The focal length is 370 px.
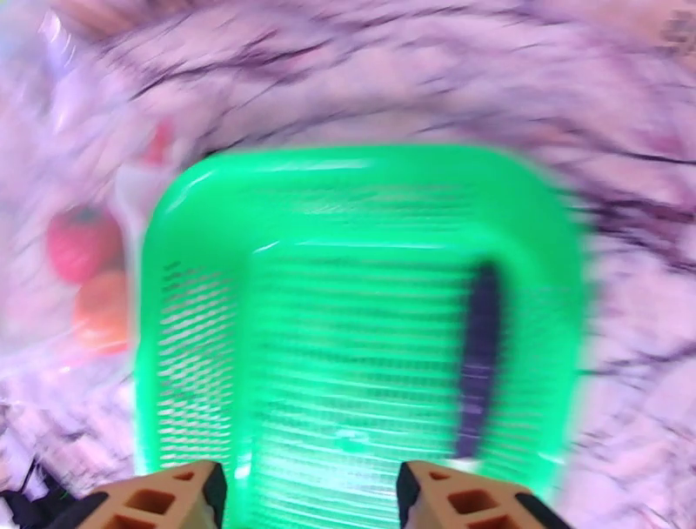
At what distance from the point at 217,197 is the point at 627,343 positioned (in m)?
0.320

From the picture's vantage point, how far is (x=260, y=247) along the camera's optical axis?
11.11 inches

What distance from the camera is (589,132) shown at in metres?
0.210

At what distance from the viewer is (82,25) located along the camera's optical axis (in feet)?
1.155

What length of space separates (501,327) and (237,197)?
19.0cm

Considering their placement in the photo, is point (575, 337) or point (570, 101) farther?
point (570, 101)

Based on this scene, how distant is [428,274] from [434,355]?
0.058 metres

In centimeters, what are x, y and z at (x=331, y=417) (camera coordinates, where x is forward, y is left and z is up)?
(27.2, -0.5, -11.6)

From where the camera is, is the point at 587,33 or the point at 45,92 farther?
the point at 45,92

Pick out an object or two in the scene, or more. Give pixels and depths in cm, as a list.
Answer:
- green basket [348,165]: 18.1 cm
- eggplant [480,348]: 21.9 cm

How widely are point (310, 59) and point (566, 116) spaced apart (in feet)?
0.721

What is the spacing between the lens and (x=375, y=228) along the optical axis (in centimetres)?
25.1

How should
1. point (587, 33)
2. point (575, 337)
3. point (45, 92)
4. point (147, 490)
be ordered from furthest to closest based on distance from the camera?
point (45, 92) → point (587, 33) → point (575, 337) → point (147, 490)

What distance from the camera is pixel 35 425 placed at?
1.519ft

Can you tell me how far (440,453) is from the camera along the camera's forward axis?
9.55 inches

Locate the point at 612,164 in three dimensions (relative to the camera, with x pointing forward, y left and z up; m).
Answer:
(0.204, -0.223, 0.082)

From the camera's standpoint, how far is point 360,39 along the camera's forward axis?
0.263 meters

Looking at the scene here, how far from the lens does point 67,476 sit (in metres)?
0.424
